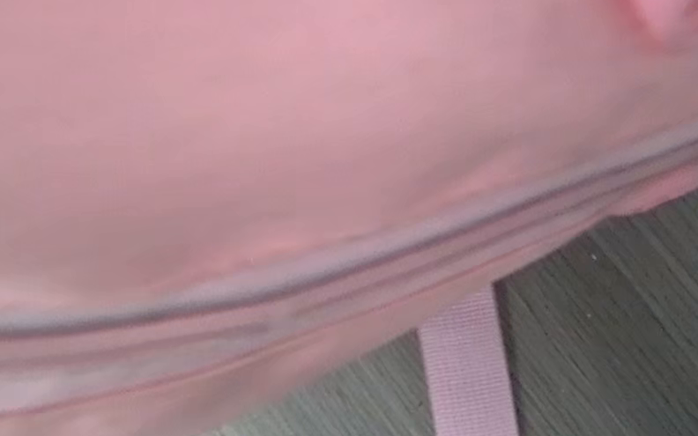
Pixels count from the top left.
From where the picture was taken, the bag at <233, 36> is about 6.0 cm away.
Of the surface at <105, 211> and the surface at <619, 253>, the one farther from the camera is the surface at <619, 253>.
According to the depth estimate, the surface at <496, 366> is 19.6 cm from the camera.
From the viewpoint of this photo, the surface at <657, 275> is 19.1 cm away.
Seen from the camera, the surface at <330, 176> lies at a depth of 6.7 cm.
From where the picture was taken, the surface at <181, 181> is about 6.4 cm away.
